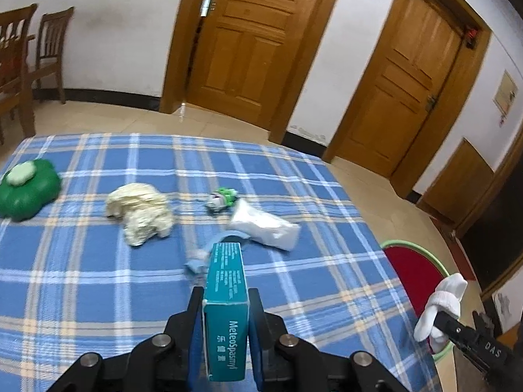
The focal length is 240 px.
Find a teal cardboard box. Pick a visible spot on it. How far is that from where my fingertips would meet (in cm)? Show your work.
Where the fingertips would meet: at (228, 295), depth ≈ 13.1 cm
Teal cardboard box: at (226, 299), depth ≈ 9.8 cm
Ahead = object depth − fingertip depth = 9.8 − 13.1 = -3.3 cm
Right of the fingertips ≈ -0.1 cm
Down from the fingertips ≈ -0.7 cm
Distance = √(ahead² + right² + down²) = √((-3.3)² + (-0.1)² + (-0.7)²) = 3.4 cm
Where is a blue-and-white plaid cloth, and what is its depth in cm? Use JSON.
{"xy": [49, 289], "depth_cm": 16.4}
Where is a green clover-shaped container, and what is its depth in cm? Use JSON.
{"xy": [34, 184], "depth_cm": 20.1}
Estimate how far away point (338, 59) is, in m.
1.20
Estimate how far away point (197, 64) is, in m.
1.66
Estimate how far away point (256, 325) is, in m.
0.09
